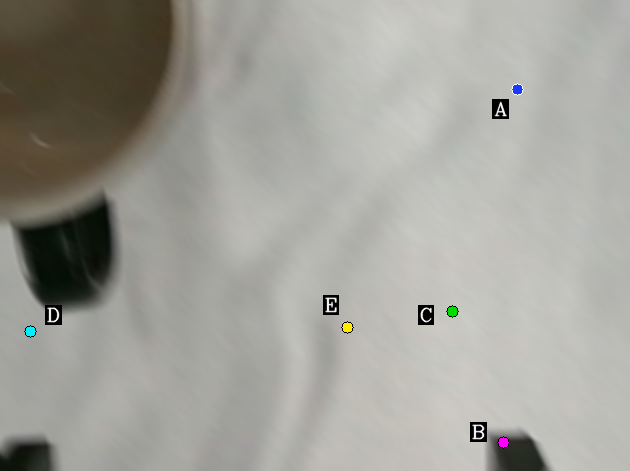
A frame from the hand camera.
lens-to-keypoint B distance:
151 millimetres.
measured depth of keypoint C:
312 millimetres.
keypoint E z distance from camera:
310 millimetres.
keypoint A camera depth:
298 millimetres.
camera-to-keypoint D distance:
300 millimetres.
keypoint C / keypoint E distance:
37 millimetres.
